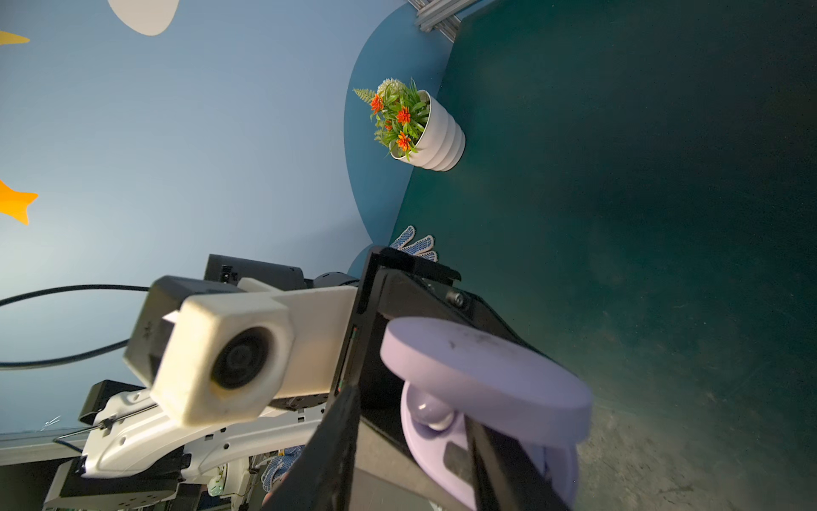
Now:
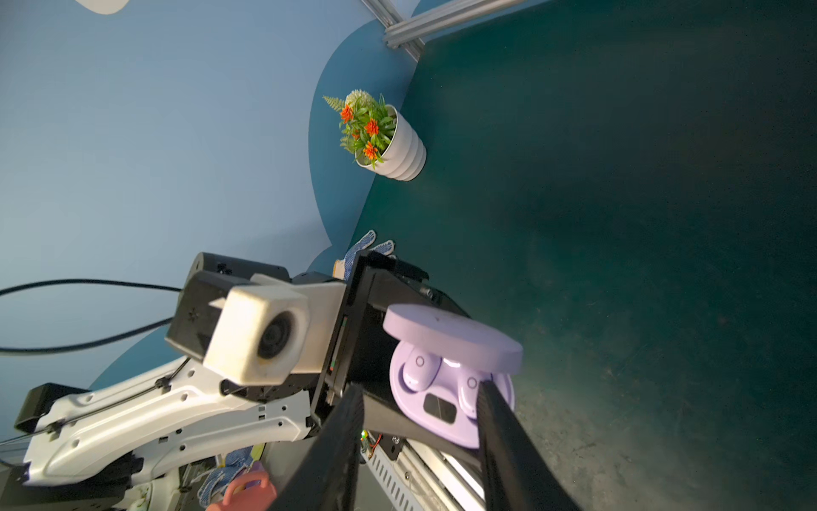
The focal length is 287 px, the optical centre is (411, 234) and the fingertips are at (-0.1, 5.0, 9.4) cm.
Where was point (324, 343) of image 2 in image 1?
[332, 359]
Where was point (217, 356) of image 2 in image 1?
[163, 387]
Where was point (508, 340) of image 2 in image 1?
[565, 376]
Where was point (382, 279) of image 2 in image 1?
[395, 282]
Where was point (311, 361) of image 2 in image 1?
[312, 382]
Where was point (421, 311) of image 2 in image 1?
[431, 330]
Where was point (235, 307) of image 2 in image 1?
[186, 323]
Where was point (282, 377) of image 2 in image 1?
[255, 410]
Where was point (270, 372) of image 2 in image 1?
[235, 407]
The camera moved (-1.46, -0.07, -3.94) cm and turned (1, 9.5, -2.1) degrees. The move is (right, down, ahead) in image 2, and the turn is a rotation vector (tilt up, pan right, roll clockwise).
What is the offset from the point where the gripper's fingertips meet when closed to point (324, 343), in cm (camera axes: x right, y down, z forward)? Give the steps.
Same point in image 1: (332, 359)
Lens distortion: small
With the camera's turn undone = (332, 359) rotated by (-1, -9.5, 2.1) degrees = (272, 369)
Parallax in x = 272 − 324 = -52 px
Pixels from centre = 272 − 411 = -139 px
Depth = (focal length × move right − pixels from centre × move ahead) ÷ parallax = (287 × (-1.46) − (-139) × (-3.94)) ÷ (-52) = (-419.02 − 547.66) ÷ (-52) = -966.68 ÷ (-52) = 18.6 cm
Right of the camera ≈ -5.6 cm
Down from the camera ≈ 6.7 cm
Offset = (right, down, depth) − fingertips = (-5.6, 6.7, 18.6) − (-0.1, 5.0, 9.4) = (-5.5, 1.7, 9.2) cm
Between the fingers? no
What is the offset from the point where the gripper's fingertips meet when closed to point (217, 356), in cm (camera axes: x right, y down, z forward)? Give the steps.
Same point in image 1: (163, 387)
Lens distortion: small
With the camera's turn undone = (163, 387) rotated by (-1, -9.5, 2.1) degrees = (54, 411)
Parallax in x = 54 − 217 = -163 px
Pixels from centre = 54 − 411 = -357 px
Depth = (focal length × move right − pixels from centre × move ahead) ÷ parallax = (287 × (-1.46) − (-357) × (-3.94)) ÷ (-163) = (-419.02 − 1406.58) ÷ (-163) = -1825.6 ÷ (-163) = 11.2 cm
Right of the camera ≈ -7.6 cm
Down from the camera ≈ 4.5 cm
Offset = (right, down, depth) − fingertips = (-7.6, 4.5, 11.2) − (-0.1, 5.0, 9.4) = (-7.5, -0.5, 1.8) cm
Between the fingers? no
